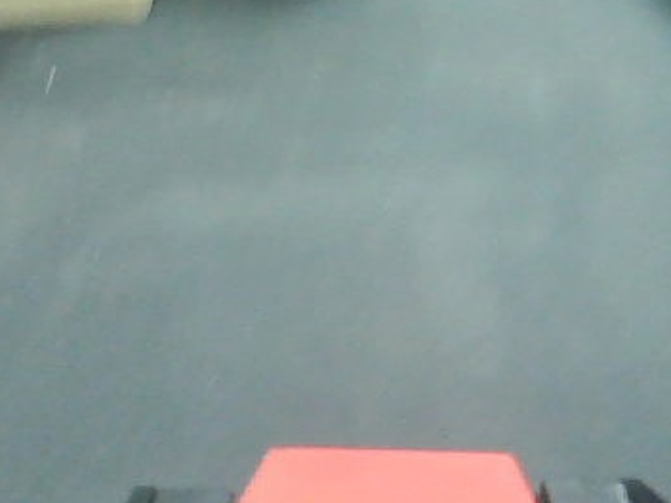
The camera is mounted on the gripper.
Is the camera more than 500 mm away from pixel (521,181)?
yes
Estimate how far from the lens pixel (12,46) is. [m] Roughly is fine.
1.00 m
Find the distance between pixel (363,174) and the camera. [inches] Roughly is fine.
29 in
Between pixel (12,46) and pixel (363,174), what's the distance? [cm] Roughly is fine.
47 cm
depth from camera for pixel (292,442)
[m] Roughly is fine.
0.50 m
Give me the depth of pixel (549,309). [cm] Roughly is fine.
57 cm
